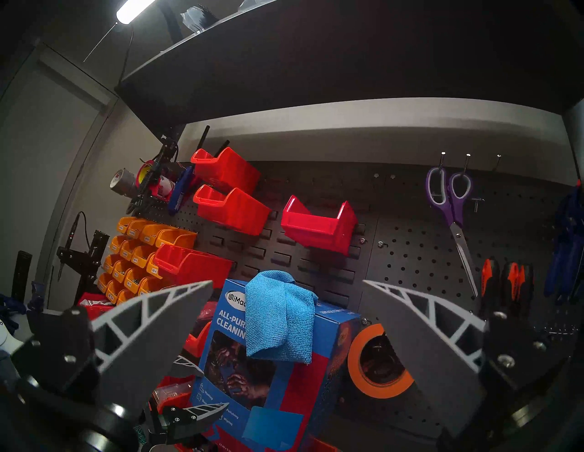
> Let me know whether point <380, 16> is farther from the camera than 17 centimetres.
yes
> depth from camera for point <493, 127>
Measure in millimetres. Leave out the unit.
489
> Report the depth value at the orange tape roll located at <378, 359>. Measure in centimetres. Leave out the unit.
34.5
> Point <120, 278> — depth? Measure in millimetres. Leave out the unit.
662
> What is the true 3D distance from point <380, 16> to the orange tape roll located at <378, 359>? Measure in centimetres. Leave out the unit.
60.2
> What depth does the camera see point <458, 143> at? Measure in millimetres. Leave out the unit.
522
